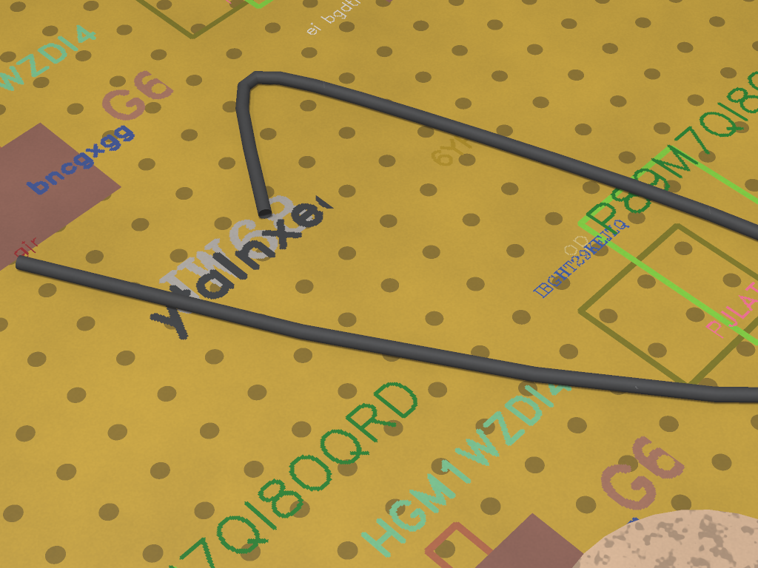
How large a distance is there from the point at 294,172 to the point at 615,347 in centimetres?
11.8

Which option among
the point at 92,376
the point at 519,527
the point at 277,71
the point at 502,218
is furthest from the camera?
the point at 277,71

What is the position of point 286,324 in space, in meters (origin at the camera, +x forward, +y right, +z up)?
(0.454, -0.027, -0.012)

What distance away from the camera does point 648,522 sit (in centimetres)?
41.2

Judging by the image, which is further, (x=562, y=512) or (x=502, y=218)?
(x=502, y=218)

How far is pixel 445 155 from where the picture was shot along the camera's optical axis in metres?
0.502

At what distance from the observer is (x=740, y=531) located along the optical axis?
1.346ft

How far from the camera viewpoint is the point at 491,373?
0.445m

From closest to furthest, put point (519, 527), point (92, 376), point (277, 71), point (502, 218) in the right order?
1. point (519, 527)
2. point (92, 376)
3. point (502, 218)
4. point (277, 71)

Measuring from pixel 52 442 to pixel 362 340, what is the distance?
9.1cm

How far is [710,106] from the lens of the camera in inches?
20.28

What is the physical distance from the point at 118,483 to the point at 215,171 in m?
0.117

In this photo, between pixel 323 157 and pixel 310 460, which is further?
pixel 323 157

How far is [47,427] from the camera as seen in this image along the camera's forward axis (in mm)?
437

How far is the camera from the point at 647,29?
53.9 cm

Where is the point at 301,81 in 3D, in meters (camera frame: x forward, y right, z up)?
(0.518, -0.026, 0.067)

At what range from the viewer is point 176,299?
0.460 metres

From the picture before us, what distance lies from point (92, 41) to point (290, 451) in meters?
0.183

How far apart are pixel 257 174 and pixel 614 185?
0.112m

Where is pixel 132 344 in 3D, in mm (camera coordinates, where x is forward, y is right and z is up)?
(455, -71, -18)

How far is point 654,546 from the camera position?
1.337 ft

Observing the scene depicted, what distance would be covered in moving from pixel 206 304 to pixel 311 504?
73mm

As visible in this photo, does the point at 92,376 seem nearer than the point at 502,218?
Yes
